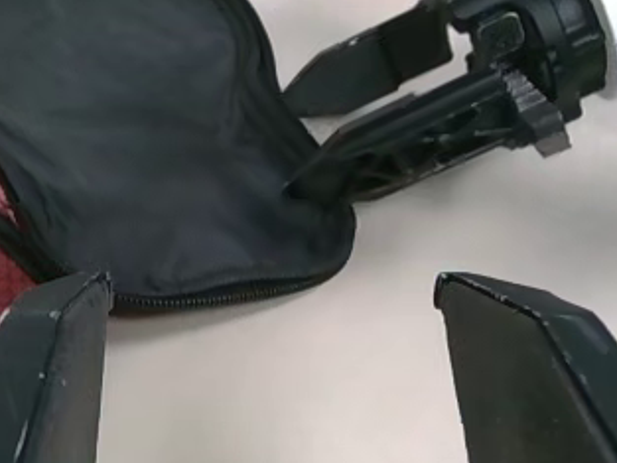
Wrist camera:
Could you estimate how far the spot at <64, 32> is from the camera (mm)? 309 millimeters
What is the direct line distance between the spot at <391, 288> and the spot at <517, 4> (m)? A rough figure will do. 0.10 meters
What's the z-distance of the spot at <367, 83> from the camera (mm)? 319 millimeters
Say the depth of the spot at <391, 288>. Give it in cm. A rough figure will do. 26 centimeters
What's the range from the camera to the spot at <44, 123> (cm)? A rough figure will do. 27 centimeters
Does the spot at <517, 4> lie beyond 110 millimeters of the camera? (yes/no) yes
